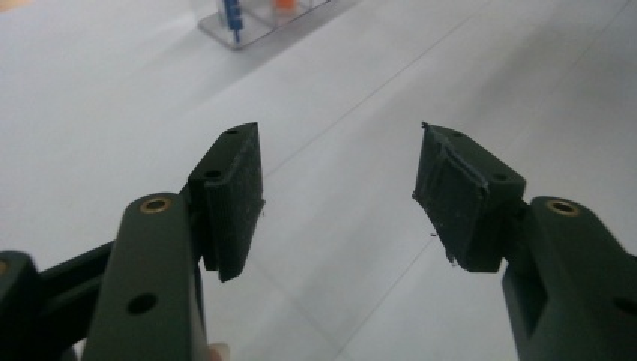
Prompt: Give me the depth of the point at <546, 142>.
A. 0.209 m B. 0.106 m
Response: A.

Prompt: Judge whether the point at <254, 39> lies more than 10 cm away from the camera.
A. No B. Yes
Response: B.

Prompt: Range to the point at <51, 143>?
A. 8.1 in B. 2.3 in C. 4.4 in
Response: A.

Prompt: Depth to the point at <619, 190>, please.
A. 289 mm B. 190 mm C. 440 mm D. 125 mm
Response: B.

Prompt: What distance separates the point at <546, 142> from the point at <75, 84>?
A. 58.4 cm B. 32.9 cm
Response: B.

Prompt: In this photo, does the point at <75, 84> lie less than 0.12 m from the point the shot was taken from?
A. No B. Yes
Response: A.

